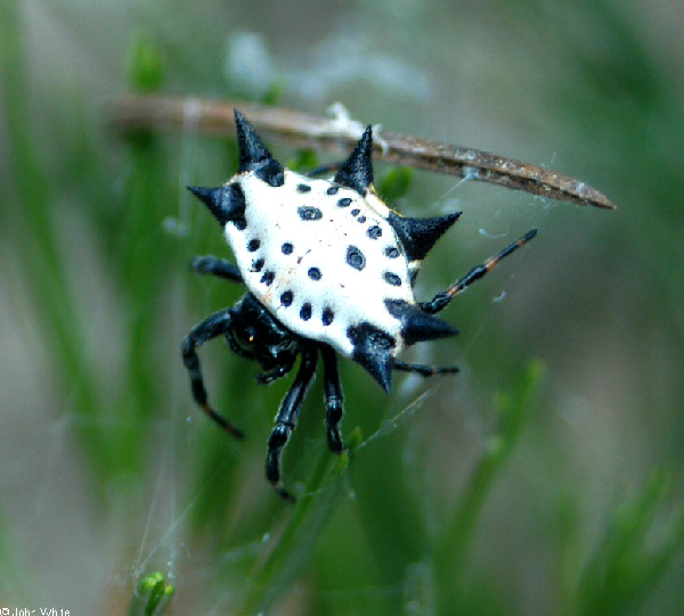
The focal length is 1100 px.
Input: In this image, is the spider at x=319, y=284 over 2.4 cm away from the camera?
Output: yes
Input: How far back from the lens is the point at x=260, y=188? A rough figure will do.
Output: Roughly 4 cm from the viewpoint.
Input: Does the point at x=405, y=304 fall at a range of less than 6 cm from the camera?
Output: yes
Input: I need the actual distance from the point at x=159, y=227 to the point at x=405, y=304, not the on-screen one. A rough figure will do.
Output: Roughly 1 cm.
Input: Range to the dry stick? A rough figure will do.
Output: Maybe 4 cm.
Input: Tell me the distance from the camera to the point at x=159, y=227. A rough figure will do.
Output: About 4 cm from the camera.
